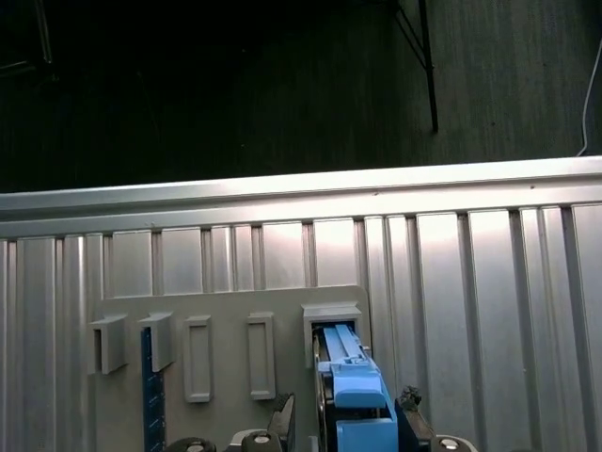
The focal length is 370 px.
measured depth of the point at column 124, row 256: 286 millimeters
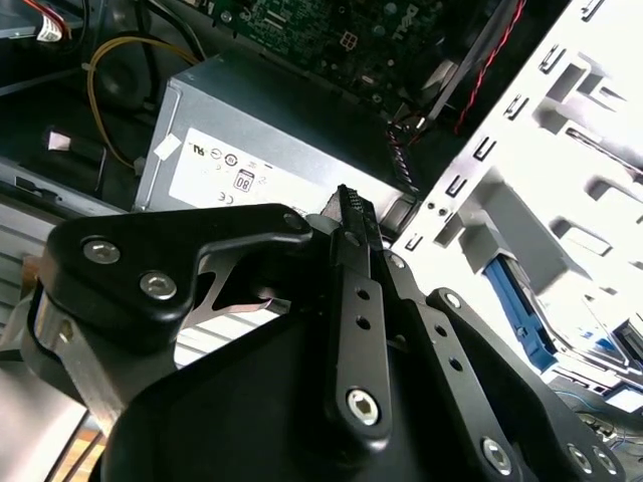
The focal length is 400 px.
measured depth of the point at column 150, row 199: 222 millimeters
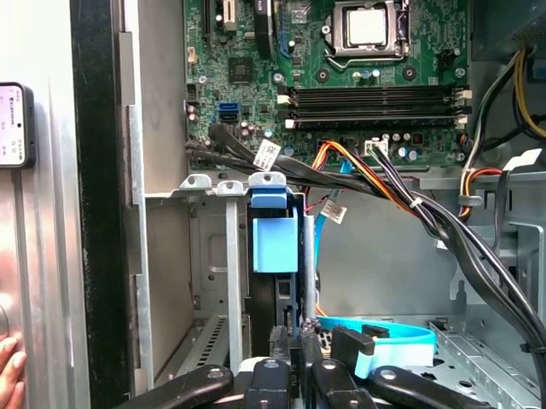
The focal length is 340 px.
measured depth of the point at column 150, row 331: 155 millimeters
